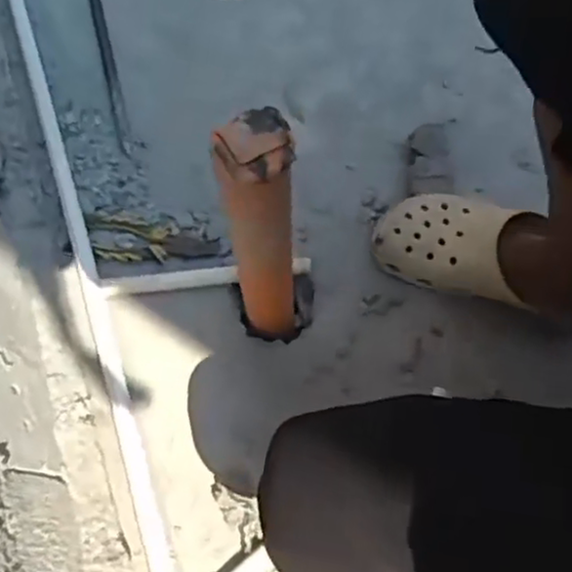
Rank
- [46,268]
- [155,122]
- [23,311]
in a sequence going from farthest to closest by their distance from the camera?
[155,122]
[46,268]
[23,311]

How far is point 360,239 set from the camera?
83.2 cm

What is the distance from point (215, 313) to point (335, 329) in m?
0.143

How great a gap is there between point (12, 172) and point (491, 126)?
0.608 meters

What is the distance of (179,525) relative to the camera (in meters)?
0.717

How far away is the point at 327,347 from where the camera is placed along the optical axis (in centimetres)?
79.9

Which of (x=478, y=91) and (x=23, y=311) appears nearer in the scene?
(x=23, y=311)

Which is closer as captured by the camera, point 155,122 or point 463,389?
point 463,389

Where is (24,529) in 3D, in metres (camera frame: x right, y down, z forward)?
(-0.195, 0.179, 0.516)

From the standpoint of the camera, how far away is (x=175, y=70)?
0.891 metres

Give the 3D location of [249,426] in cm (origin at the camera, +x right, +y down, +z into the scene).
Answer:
(-4.2, 15.4, 77.2)

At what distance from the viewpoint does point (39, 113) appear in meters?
0.830

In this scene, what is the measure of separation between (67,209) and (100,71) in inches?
8.69

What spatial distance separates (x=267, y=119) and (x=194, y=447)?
425 mm

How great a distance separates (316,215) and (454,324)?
0.208 meters

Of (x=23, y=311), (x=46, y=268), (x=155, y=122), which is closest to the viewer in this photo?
(x=23, y=311)

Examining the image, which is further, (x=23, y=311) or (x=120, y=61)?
(x=120, y=61)

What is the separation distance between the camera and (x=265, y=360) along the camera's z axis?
2.616ft

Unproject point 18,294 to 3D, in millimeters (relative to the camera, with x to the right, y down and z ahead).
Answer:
(-271, 7, 673)

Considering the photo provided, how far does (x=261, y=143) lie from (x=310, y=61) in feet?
1.723

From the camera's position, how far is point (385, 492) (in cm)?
44.6

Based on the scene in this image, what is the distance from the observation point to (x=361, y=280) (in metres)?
0.812

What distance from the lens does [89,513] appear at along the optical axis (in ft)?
2.212
